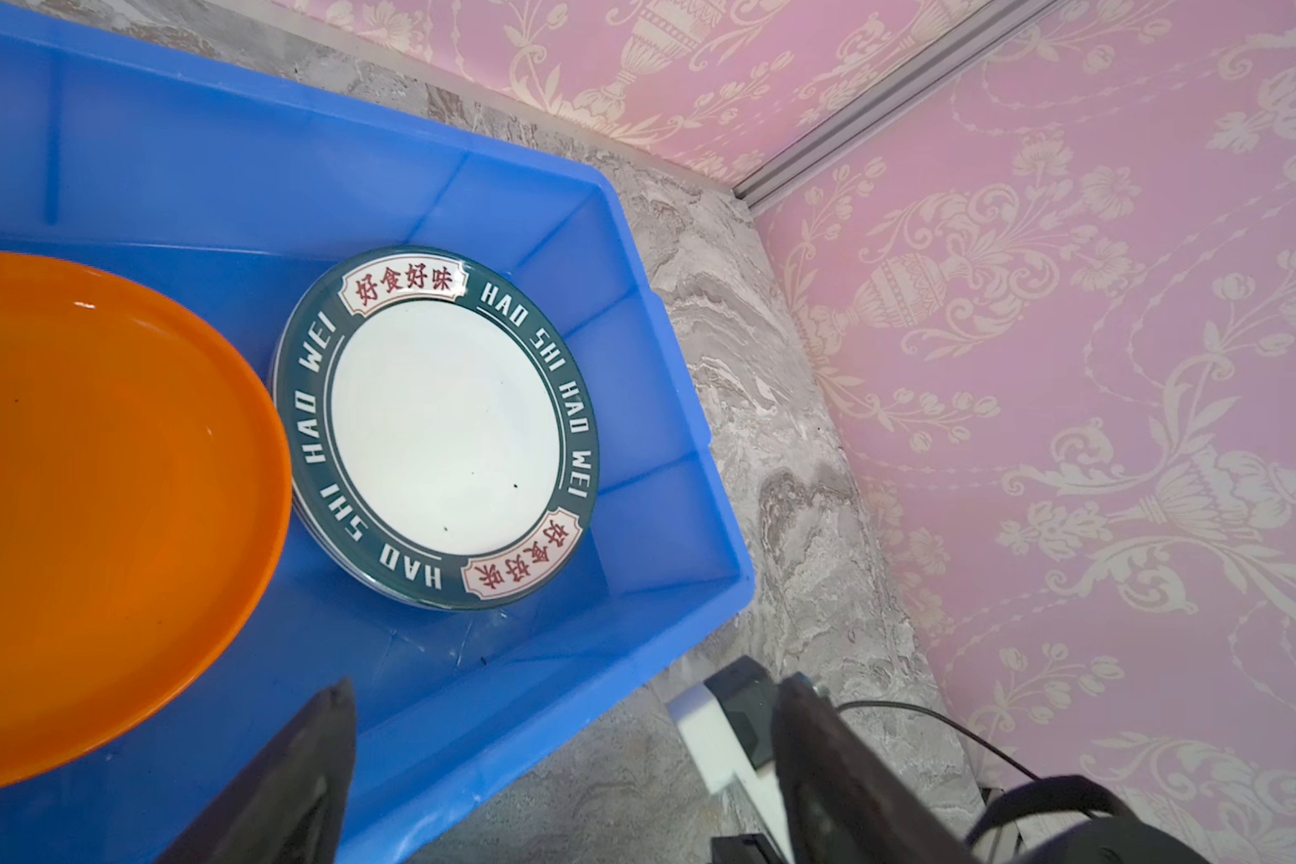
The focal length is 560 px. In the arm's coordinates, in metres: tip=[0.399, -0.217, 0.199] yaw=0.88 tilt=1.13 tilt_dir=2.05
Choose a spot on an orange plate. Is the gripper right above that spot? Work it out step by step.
Orange plate: pixel (32, 472)
Spot straight below the gripper: (254, 728)
Offset right in the picture ≈ -0.090 m
Offset up in the picture ≈ 0.066 m
Picture right, in the arm's axes = (cos(yaw), sin(yaw)) = (cos(0.88), sin(0.88)) = (0.637, 0.771)
Picture up, in the arm's axes = (-sin(yaw), cos(yaw)) = (-0.771, 0.637)
Move = offset right × picture right + offset up × picture up = -0.090 × (0.637, 0.771) + 0.066 × (-0.771, 0.637) = (-0.108, -0.027) m
Goal = tip + move = (0.399, -0.217) + (-0.108, -0.027) = (0.291, -0.244) m
Distance to move = √((-0.108)² + (-0.027)²) = 0.111 m
Lined up (within 0.02 m)? 0.111 ≥ 0.02, so no
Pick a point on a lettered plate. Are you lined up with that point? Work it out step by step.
Lettered plate: pixel (428, 389)
Spot straight below the gripper: (254, 728)
Offset right in the picture ≈ 0.044 m
Offset up in the picture ≈ 0.145 m
Picture right, in the arm's axes = (cos(yaw), sin(yaw)) = (cos(0.88), sin(0.88)) = (0.637, 0.771)
Picture up, in the arm's axes = (-sin(yaw), cos(yaw)) = (-0.771, 0.637)
Move = offset right × picture right + offset up × picture up = 0.044 × (0.637, 0.771) + 0.145 × (-0.771, 0.637) = (-0.084, 0.126) m
Goal = tip + move = (0.399, -0.217) + (-0.084, 0.126) = (0.315, -0.091) m
Distance to move = √((-0.084)² + 0.126²) = 0.151 m
Lined up (within 0.02 m)? 0.151 ≥ 0.02, so no
